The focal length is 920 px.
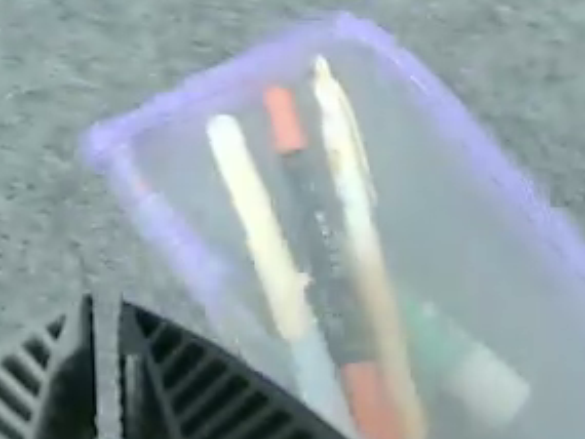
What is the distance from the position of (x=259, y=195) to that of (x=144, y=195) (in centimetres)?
4.3

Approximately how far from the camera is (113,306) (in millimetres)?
324

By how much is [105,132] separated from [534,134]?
0.168m

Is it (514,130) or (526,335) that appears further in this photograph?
(514,130)

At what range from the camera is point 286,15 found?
0.378 meters

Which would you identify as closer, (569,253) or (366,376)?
(366,376)

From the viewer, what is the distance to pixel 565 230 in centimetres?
36.6

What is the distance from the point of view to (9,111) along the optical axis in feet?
1.121

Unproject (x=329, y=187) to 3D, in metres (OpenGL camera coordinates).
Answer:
(0.014, 0.012, -0.353)

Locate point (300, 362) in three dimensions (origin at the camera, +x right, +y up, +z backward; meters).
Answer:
(0.002, -0.047, -0.313)

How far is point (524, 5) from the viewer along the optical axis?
1.309 feet

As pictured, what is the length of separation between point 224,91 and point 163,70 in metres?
0.026

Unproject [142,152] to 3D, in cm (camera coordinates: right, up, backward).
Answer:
(-5.7, 2.5, -34.7)

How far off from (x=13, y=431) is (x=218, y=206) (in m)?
0.246

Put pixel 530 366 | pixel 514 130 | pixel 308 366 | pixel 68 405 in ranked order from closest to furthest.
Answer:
1. pixel 68 405
2. pixel 308 366
3. pixel 530 366
4. pixel 514 130

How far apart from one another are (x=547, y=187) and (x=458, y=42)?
6.9 centimetres

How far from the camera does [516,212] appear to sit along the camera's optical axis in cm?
36.5

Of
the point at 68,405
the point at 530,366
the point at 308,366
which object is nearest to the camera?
the point at 68,405

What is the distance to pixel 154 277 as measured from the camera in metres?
0.330

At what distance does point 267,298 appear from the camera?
1.060 ft

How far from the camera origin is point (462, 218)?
0.360 metres

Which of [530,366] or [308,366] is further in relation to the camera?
[530,366]

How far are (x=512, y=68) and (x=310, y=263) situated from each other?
0.409 ft
